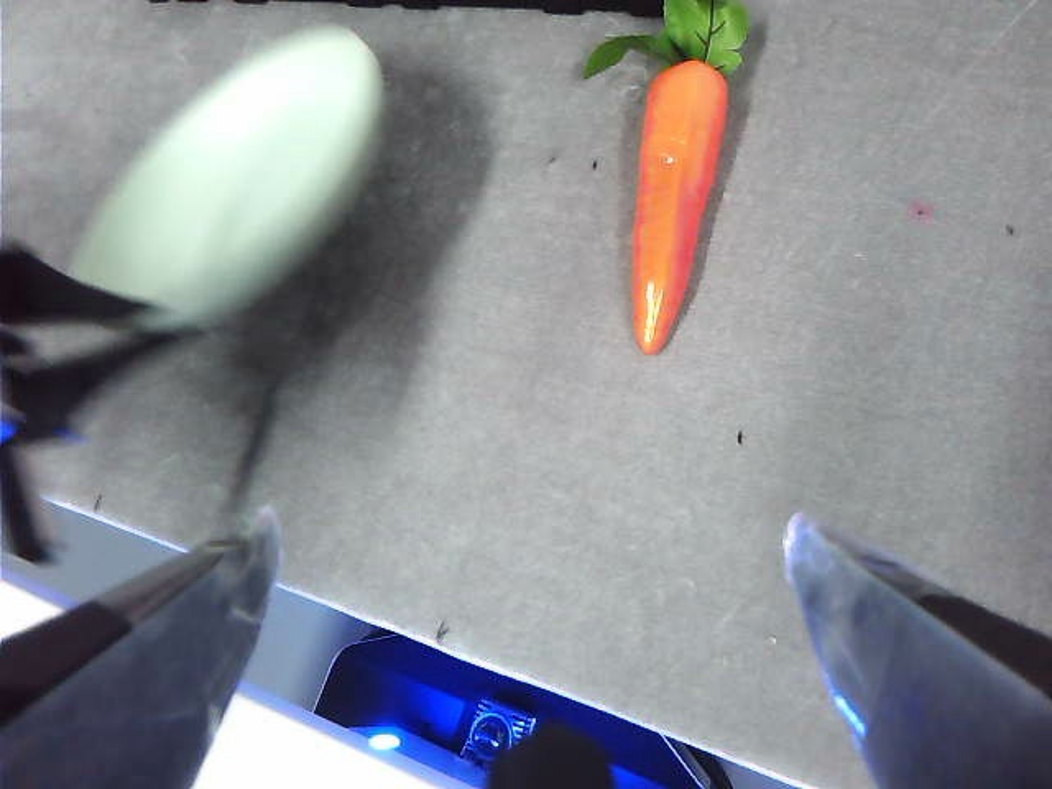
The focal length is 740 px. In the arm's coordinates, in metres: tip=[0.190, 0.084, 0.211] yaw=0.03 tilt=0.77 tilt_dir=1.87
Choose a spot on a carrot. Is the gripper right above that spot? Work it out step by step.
Carrot: pixel (702, 33)
Going straight down, the gripper lands at: (649, 617)
Gap right in the picture ≈ 0.041 m
Gap up in the picture ≈ 0.269 m
Picture right, in the arm's axes = (cos(yaw), sin(yaw)) = (cos(0.03), sin(0.03)) = (1.000, 0.030)
Picture up, in the arm's axes = (-sin(yaw), cos(yaw)) = (-0.030, 1.000)
Move = gap right · picture right + gap up · picture up = 0.041 · (1.000, 0.030) + 0.269 · (-0.030, 1.000) = (0.033, 0.270) m
Goal = tip + move = (0.190, 0.084) + (0.033, 0.270) = (0.223, 0.354) m
Length of the move = √(0.033² + 0.270²) = 0.272 m
Lined up (within 0.02 m)? 0.272 ≥ 0.02, so no
